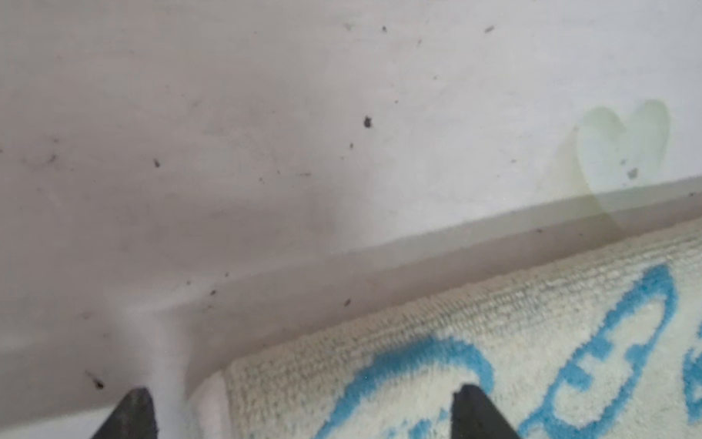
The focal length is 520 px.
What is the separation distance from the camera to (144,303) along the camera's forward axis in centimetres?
10.1

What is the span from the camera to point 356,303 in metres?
0.122

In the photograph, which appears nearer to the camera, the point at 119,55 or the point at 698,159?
the point at 119,55

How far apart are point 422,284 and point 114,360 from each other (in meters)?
0.068

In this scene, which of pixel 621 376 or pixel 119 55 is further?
pixel 621 376

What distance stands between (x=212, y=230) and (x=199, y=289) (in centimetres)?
1.1

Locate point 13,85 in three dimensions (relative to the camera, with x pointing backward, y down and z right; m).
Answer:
(-0.081, -0.021, -0.057)

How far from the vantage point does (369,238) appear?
11.9 centimetres

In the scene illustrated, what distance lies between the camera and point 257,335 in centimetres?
11.3

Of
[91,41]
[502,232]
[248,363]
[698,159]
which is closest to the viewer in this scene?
[91,41]

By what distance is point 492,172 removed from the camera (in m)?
0.128

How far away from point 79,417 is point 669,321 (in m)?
0.147

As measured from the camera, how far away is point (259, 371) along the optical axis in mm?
111

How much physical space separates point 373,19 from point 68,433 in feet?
0.317

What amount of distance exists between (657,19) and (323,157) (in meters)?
0.099

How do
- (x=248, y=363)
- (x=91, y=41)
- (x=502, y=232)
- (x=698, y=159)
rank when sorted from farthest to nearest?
(x=698, y=159), (x=502, y=232), (x=248, y=363), (x=91, y=41)

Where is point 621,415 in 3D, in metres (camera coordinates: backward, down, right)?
(-0.157, 0.047, 0.072)

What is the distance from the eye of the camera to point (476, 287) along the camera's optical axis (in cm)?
13.3

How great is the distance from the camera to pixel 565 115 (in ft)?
0.436

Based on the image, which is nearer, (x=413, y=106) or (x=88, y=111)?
(x=88, y=111)

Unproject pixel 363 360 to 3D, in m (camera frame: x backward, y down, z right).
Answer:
(-0.115, 0.026, 0.002)

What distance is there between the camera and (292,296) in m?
0.114
